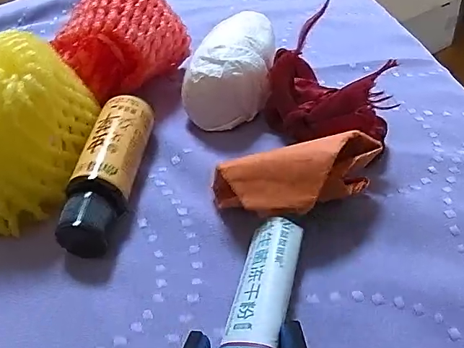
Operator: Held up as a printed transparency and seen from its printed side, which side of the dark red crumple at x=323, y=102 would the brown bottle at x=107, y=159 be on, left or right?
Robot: Left
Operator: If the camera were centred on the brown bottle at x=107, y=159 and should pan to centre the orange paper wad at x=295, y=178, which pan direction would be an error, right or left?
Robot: Left
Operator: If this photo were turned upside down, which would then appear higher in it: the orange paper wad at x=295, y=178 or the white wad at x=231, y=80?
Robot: The orange paper wad
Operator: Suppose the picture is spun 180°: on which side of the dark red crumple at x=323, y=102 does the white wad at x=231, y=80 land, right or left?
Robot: Right
